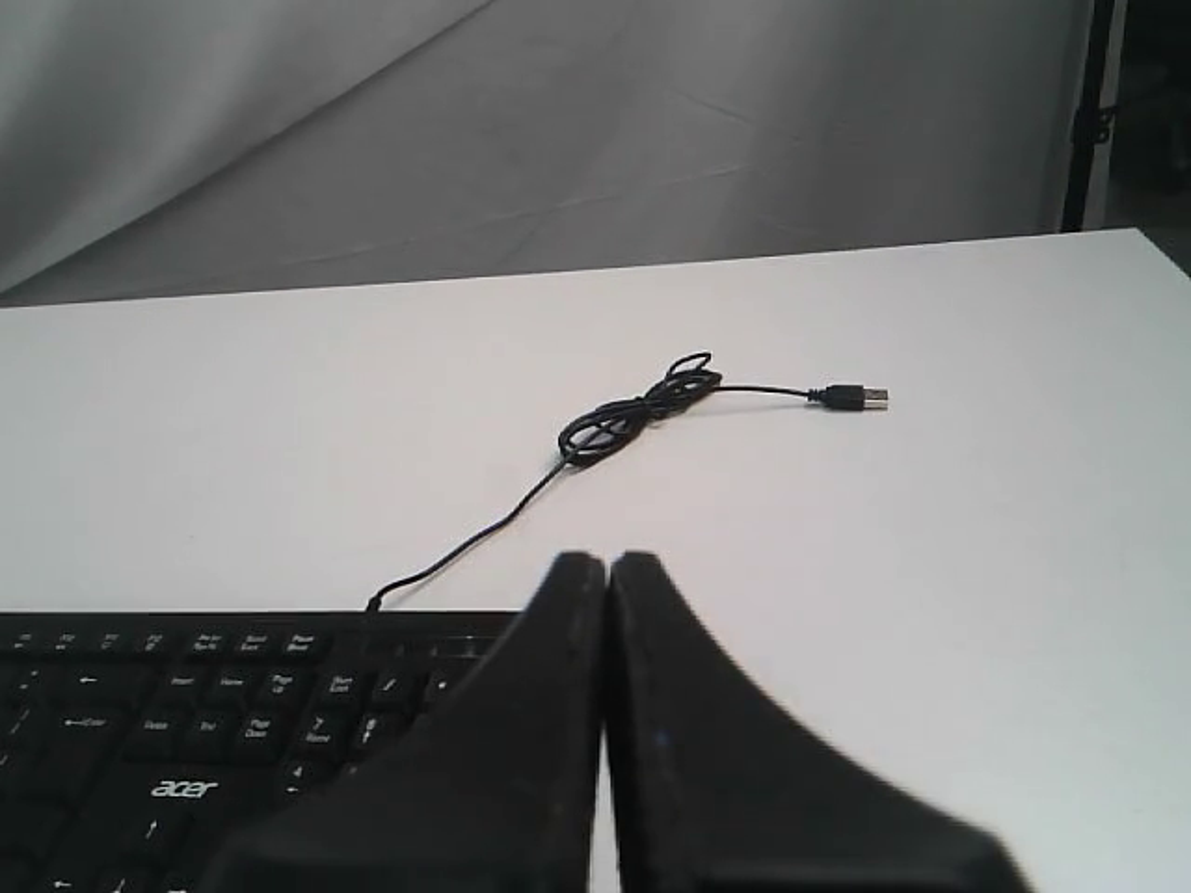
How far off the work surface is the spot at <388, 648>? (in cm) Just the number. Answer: 1.8
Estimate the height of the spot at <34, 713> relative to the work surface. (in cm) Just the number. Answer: 2.1
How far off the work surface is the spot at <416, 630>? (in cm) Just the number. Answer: 1.7
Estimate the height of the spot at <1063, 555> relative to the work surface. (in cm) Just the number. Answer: 0.0
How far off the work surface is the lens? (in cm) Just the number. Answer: 26.9
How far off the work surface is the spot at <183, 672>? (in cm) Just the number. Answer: 2.0
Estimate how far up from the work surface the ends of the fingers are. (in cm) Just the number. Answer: 17.7
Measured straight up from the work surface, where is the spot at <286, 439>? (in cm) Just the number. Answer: 0.0
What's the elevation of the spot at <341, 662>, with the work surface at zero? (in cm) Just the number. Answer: 1.8
